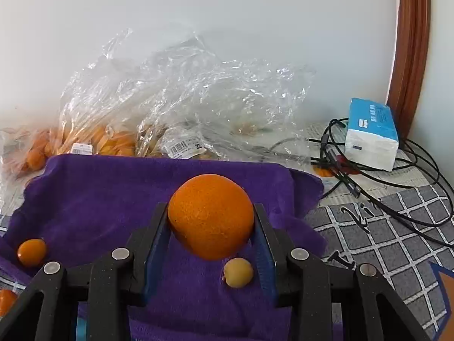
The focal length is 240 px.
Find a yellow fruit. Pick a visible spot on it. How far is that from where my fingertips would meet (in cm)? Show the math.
Where the fingertips would meet: pixel (212, 214), depth ~ 12.9 cm
Yellow fruit: pixel (210, 214), depth ~ 9.8 cm
Ahead = object depth - fingertip depth = 9.8 - 12.9 = -3.1 cm
Right of the fingertips ~ -0.1 cm
Down from the fingertips ~ -0.9 cm
Straight-line distance = sqrt(ahead**2 + right**2 + down**2) = sqrt((-3.1)**2 + (-0.1)**2 + (-0.9)**2) = 3.2 cm
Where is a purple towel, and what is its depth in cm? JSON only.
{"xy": [86, 205], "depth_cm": 28.0}
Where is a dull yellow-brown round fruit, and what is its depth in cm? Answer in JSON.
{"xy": [238, 272], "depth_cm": 18.1}
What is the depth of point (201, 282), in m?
0.194
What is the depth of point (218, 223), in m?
0.097
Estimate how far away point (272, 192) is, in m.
0.264
